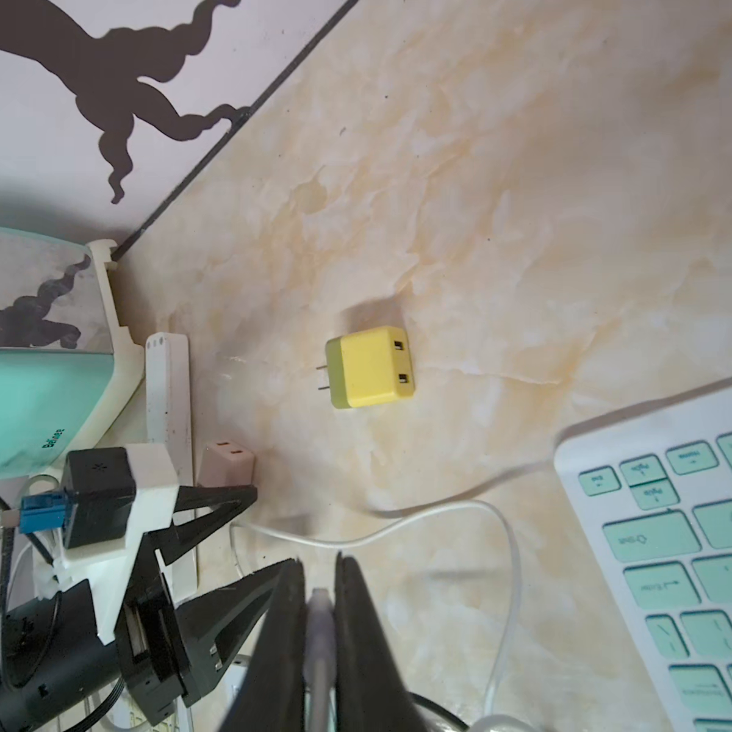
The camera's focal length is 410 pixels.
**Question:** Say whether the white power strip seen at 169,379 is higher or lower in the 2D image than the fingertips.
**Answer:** Higher.

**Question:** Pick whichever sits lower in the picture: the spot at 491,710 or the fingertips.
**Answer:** The spot at 491,710.

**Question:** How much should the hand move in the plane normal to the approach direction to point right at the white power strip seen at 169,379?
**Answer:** 13.8 centimetres left and 10.4 centimetres down.

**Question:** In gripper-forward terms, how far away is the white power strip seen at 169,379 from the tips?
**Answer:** About 26.7 centimetres.

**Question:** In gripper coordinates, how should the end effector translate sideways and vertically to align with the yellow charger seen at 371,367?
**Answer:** 3.2 centimetres right and 2.8 centimetres down.

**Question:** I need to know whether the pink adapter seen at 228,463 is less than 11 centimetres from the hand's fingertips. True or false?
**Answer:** False.

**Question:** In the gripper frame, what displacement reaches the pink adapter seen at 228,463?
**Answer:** 7.1 centimetres left, 13.4 centimetres down and 19.5 centimetres forward.

